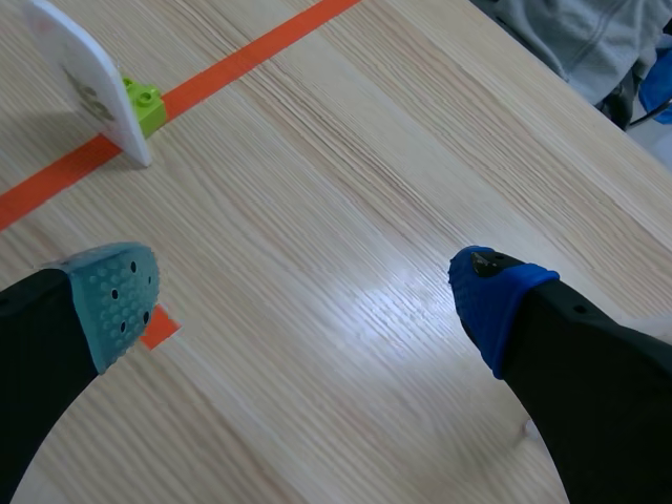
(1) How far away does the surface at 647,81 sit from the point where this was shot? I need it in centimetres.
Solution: Looks like 50.7 cm.
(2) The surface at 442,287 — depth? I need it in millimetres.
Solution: Looks like 284 mm.
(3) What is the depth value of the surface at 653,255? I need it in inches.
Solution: The depth is 12.9 in.
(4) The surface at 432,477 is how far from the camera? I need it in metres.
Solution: The camera is 0.242 m from the surface at 432,477.
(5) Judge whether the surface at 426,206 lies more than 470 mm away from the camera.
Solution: no
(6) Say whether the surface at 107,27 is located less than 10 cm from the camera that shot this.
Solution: no
